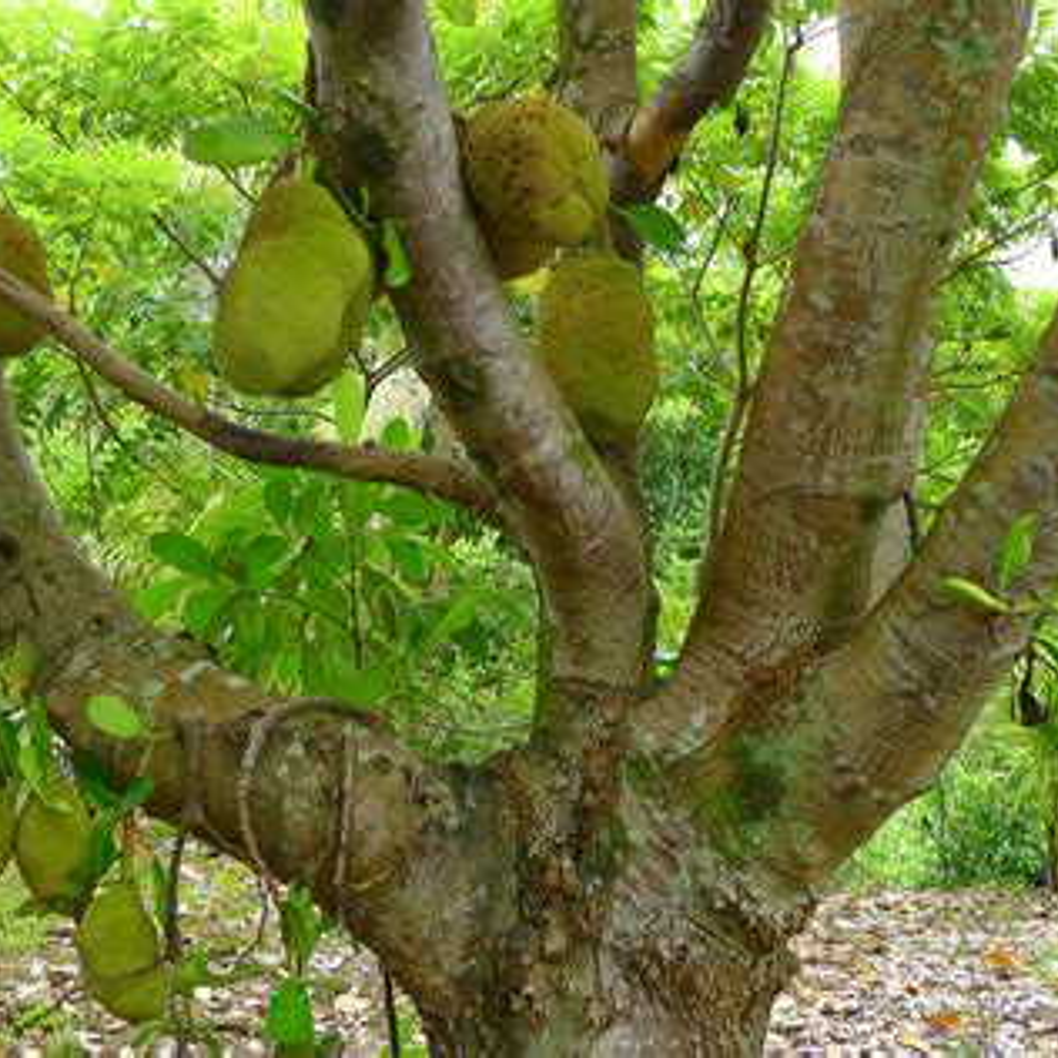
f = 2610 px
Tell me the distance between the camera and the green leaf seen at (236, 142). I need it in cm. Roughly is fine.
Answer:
roughly 416 cm
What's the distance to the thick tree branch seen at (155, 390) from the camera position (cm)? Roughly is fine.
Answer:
roughly 421 cm
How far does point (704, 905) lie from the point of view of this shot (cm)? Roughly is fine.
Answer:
roughly 450 cm
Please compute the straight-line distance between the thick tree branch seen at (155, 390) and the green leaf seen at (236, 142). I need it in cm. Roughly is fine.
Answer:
roughly 42 cm
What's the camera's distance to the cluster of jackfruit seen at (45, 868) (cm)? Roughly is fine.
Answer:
roughly 451 cm
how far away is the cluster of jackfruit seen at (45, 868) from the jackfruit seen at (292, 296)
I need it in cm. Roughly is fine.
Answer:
roughly 114 cm
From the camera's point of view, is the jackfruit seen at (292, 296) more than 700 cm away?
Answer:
no
